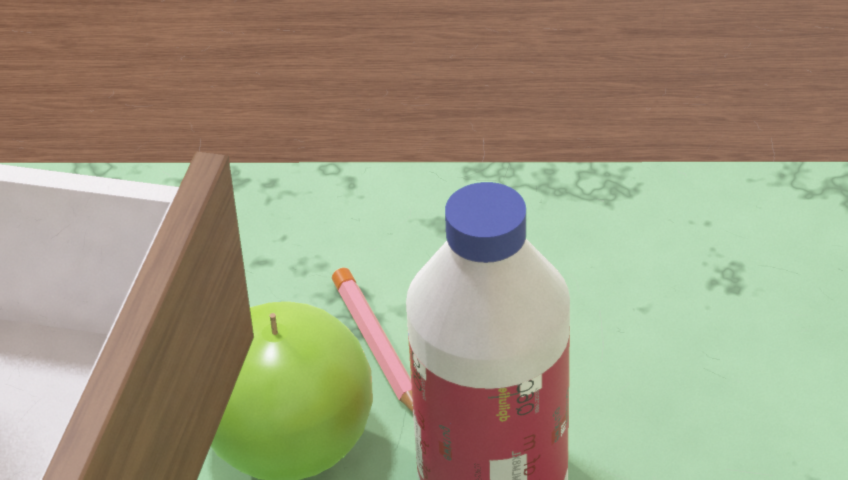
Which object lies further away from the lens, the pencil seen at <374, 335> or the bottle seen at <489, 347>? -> pencil
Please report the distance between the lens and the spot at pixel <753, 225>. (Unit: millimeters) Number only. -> 963
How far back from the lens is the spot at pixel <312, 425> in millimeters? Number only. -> 818
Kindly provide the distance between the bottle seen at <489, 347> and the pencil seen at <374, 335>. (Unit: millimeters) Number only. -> 159
